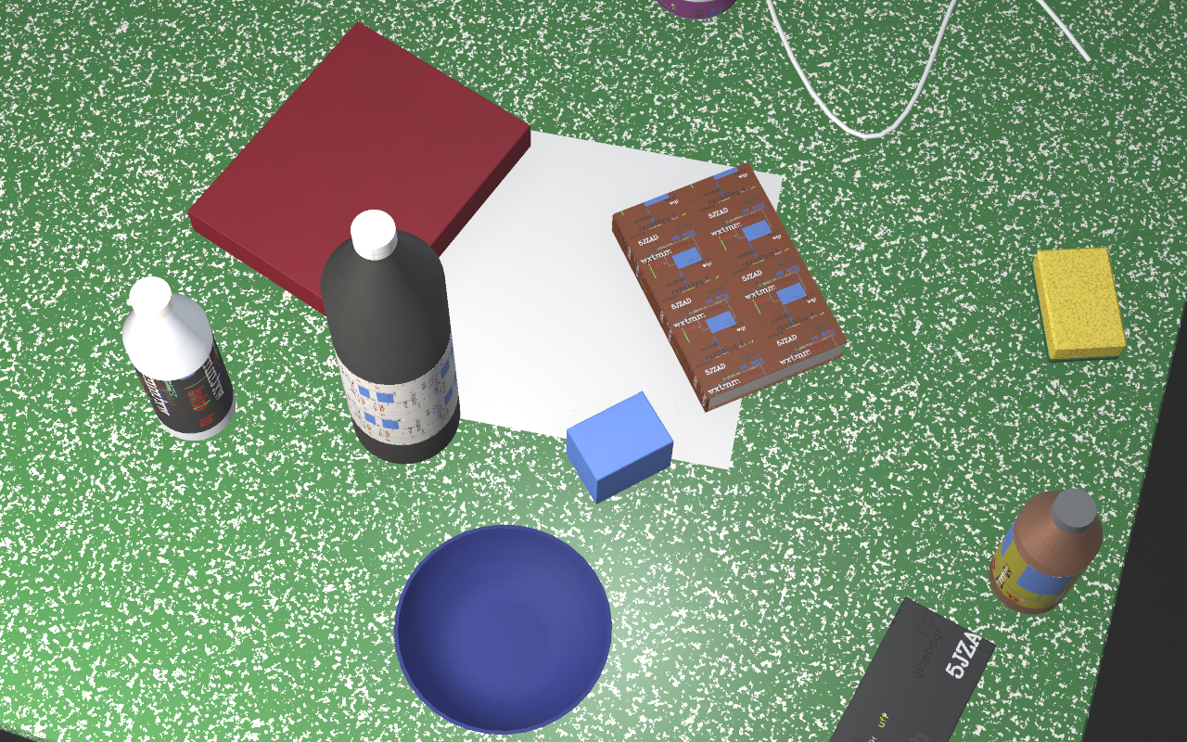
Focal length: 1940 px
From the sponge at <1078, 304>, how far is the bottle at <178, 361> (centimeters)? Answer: 73
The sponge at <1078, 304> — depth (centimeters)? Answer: 160
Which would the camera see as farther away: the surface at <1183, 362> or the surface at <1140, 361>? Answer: surface at <1183, 362>
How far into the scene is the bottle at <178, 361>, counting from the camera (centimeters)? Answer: 144
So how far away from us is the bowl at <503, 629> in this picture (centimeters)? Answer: 150
